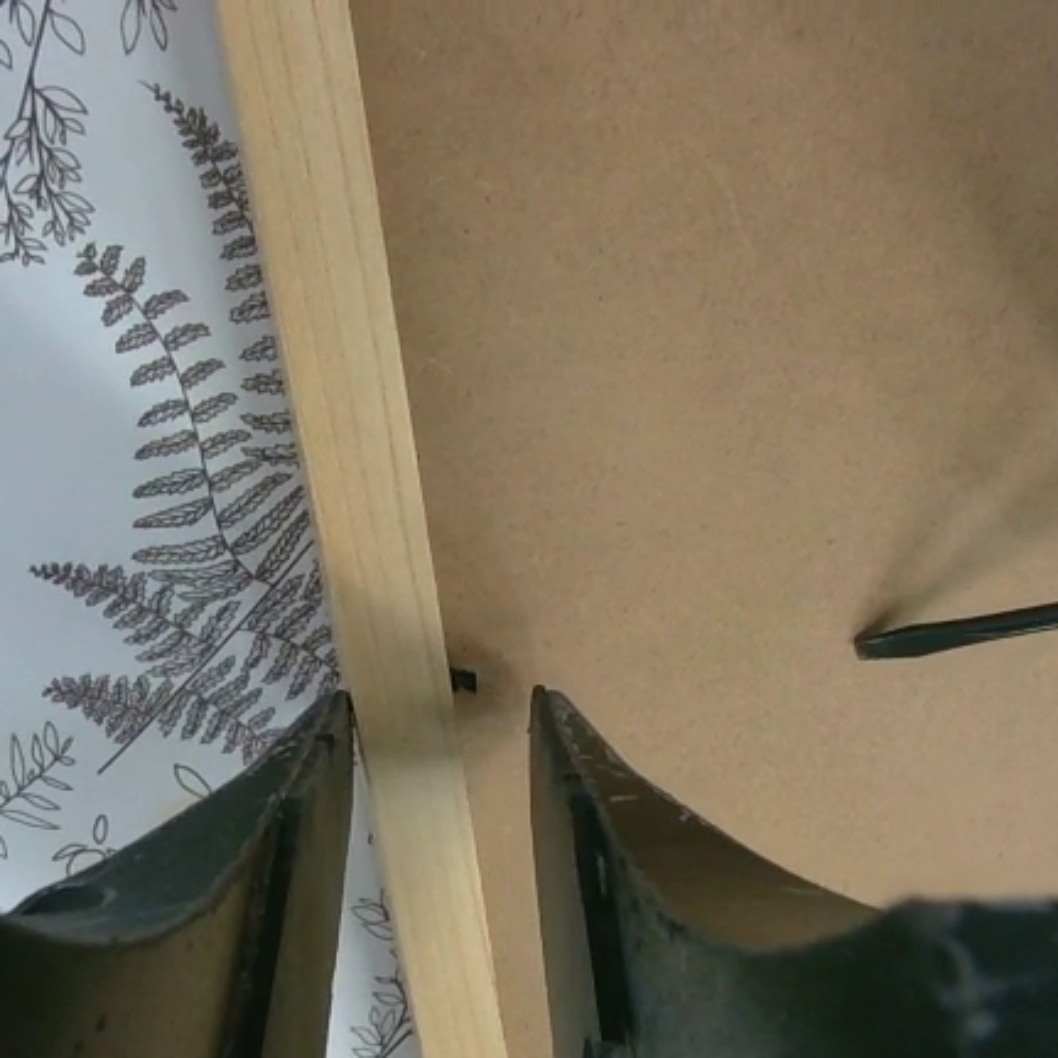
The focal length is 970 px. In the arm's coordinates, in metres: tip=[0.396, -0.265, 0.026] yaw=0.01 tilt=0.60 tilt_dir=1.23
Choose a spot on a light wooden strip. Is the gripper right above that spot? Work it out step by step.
Light wooden strip: at (293, 47)
Spot straight below the gripper: (438, 718)
Gap right in the picture ~ -0.018 m
Gap up in the picture ~ 0.091 m
Picture right, in the arm's axes = (cos(yaw), sin(yaw)) = (cos(0.01), sin(0.01)) = (1.000, 0.010)
Picture up, in the arm's axes = (-sin(yaw), cos(yaw)) = (-0.010, 1.000)
Move = gap right * picture right + gap up * picture up = -0.018 * (1.000, 0.010) + 0.091 * (-0.010, 1.000) = (-0.019, 0.091) m
New position = tip + move = (0.396, -0.265) + (-0.019, 0.091) = (0.377, -0.174) m
Distance to move = sqrt((-0.019)**2 + 0.091**2) = 0.093 m
Lined up (within 0.02 m)? 0.093 >= 0.02, so no
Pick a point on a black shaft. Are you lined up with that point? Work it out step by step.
Black shaft: at (919, 639)
Spot straight below the gripper: (438, 718)
Gap right in the picture ~ 0.091 m
Gap up in the picture ~ 0.003 m
Picture right, in the arm's axes = (cos(yaw), sin(yaw)) = (cos(0.01), sin(0.01)) = (1.000, 0.010)
Picture up, in the arm's axes = (-sin(yaw), cos(yaw)) = (-0.010, 1.000)
Move = gap right * picture right + gap up * picture up = 0.091 * (1.000, 0.010) + 0.003 * (-0.010, 1.000) = (0.091, 0.004) m
New position = tip + move = (0.396, -0.265) + (0.091, 0.004) = (0.487, -0.261) m
Distance to move = sqrt(0.091**2 + 0.004**2) = 0.091 m
Lined up (within 0.02 m)? 0.091 >= 0.02, so no
